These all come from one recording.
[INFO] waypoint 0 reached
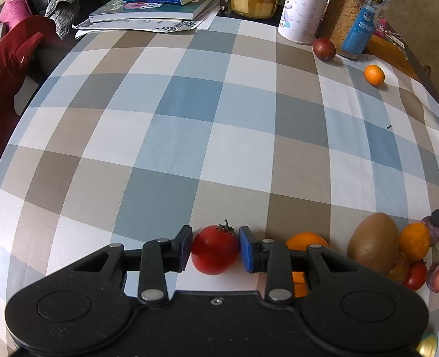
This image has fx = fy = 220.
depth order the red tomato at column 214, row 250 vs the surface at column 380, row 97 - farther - The surface at column 380, row 97.
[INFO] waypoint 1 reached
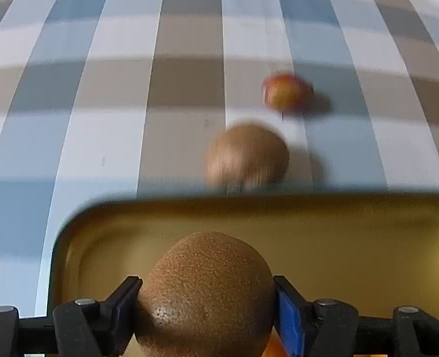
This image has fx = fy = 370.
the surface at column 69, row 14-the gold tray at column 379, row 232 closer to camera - The gold tray at column 379, row 232.
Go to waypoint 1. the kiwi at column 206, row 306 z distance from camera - 0.113m.
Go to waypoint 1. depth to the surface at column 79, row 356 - 0.070m.
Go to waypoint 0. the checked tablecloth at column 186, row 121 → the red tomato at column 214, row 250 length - 0.137m.
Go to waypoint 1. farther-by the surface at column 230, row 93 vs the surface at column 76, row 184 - 0.049m.
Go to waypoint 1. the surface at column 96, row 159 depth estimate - 0.277m.
